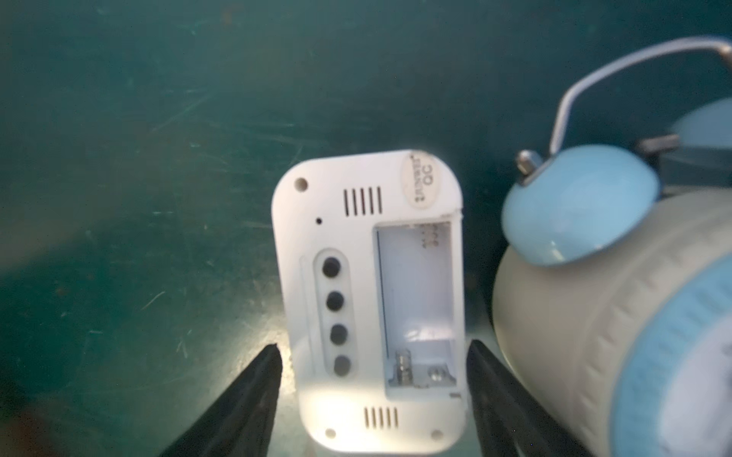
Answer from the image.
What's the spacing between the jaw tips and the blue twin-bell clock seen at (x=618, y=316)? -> Around 7.1cm.
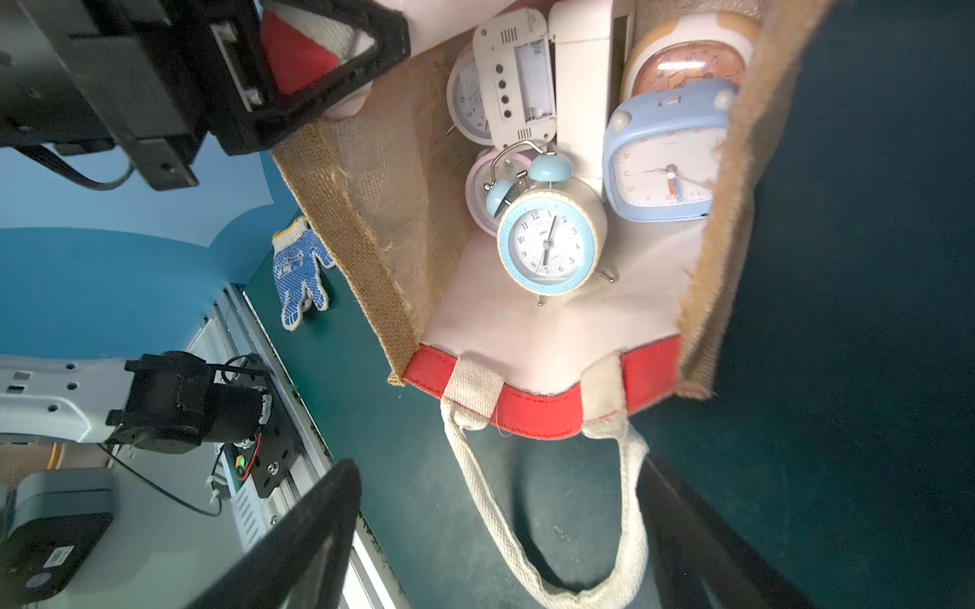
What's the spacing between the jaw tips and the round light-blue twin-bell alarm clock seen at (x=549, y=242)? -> Around 16.6cm.
